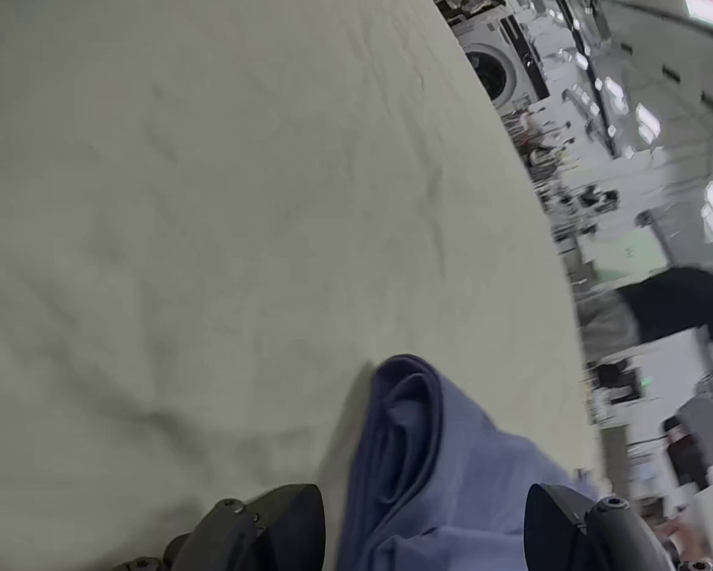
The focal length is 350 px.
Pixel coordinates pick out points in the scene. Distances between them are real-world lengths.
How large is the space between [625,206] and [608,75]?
3.35 m

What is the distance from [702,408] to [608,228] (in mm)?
5344

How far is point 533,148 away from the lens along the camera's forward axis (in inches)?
291.40

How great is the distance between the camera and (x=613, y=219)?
6.31 metres

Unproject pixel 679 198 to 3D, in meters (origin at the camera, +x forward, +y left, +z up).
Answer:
(5.268, -6.970, 2.314)

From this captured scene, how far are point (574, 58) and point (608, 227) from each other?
13.587 ft

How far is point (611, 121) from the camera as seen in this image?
632.0cm

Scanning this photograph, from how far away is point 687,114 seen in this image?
489.6 centimetres

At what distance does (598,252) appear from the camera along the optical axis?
5.08 meters

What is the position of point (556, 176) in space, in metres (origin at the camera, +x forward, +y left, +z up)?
(6.664, -4.321, 2.598)

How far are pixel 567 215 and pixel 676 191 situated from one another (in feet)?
12.25

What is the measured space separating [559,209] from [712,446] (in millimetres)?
4016

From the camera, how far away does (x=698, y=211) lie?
594.0 centimetres

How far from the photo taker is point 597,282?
4739mm

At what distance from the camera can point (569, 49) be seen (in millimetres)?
5704

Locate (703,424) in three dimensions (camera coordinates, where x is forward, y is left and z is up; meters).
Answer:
(2.199, -3.731, -1.407)

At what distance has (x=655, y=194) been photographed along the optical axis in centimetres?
548.2
